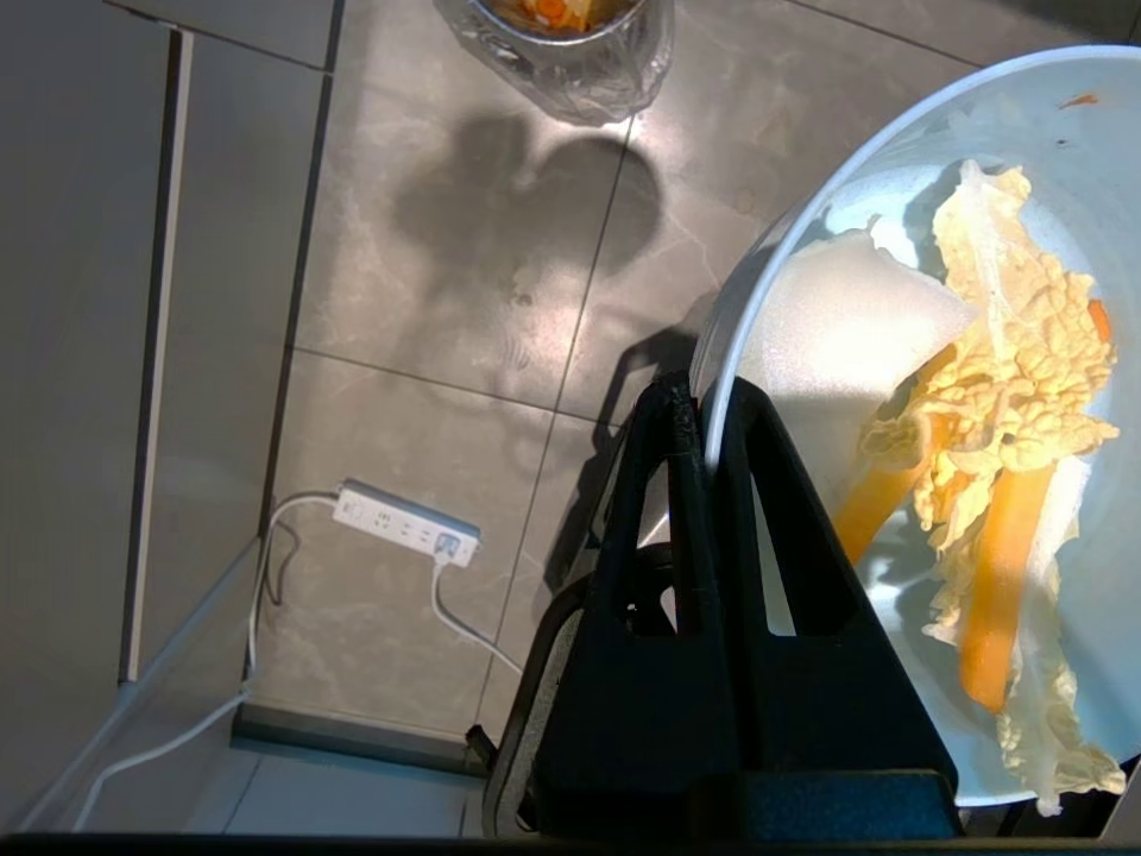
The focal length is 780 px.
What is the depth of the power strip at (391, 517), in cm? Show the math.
Real span ~ 21.6 cm
Endpoints: (338, 498), (476, 549)
Span in pixels = sqrt((476 - 338)**2 + (549 - 498)**2) = 147 px
Distance from the camera = focal length * real span / span in pixels = 780 * 21.6 / 147 = 114.6 cm
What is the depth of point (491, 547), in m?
1.220
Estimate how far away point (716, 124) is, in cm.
102.4
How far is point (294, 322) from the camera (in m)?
1.073
